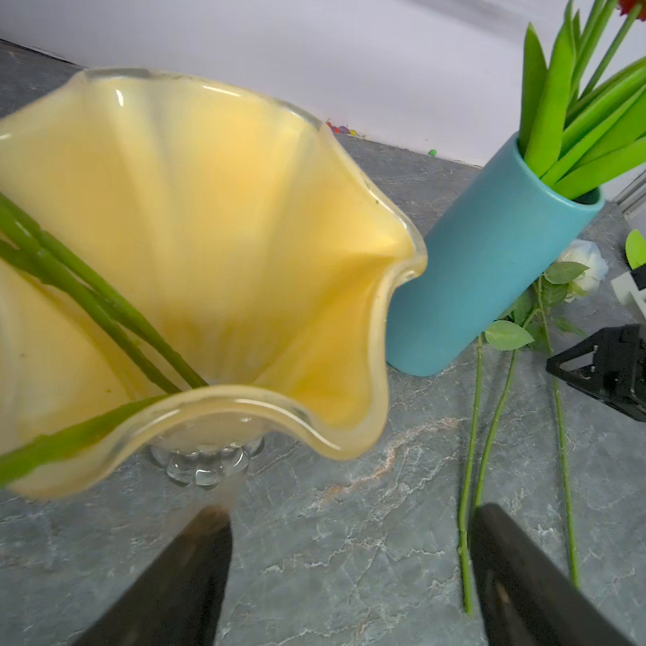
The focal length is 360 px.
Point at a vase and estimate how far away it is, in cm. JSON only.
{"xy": [507, 225], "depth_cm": 23.4}
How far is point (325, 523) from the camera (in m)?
0.29
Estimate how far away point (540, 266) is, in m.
0.25
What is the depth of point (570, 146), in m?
0.22
